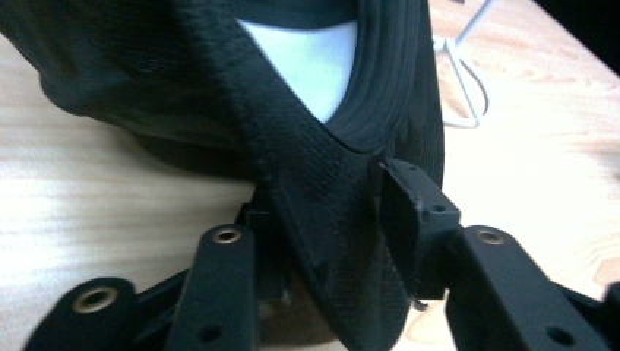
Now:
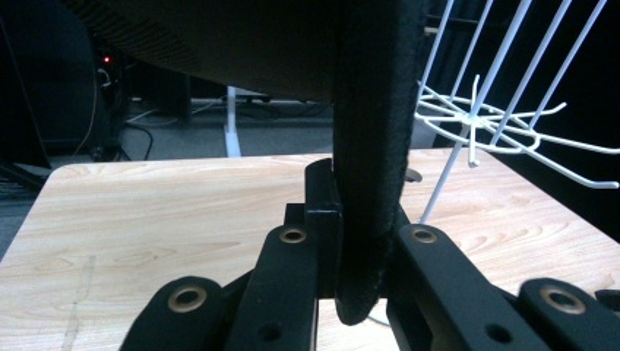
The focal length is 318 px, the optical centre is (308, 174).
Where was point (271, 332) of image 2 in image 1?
on the gripper
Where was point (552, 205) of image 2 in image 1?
[601, 67]
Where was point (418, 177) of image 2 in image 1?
[460, 0]
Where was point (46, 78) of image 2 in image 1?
out of view
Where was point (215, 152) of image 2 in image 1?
out of view
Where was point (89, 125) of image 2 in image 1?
out of view
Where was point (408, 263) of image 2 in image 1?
on the gripper
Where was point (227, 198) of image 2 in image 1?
out of view
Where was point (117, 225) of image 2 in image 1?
out of view
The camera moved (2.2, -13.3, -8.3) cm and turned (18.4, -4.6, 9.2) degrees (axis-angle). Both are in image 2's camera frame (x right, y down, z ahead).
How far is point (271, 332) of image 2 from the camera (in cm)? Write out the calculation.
In image 1: it moves with the camera, so can't triangulate
Estimated depth ≈ 5.1 cm
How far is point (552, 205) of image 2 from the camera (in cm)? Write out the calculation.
In image 1: (601, 67)
Lens distortion: small
With the camera's turn undone = (601, 67) rotated by (-18.4, 4.6, -9.2) degrees = (613, 122)
Parallax in y = 122 - 205 = -83 px
Pixels from centre = 122 - 174 = -52 px
Depth = (focal length * move down - pixels from centre * move ahead) / parallax = (318 * (-13.3) - (-52) * (-8.3)) / (-83) = (-4229.4 - 431.6) / (-83) = -4661 / (-83) = 56.2 cm
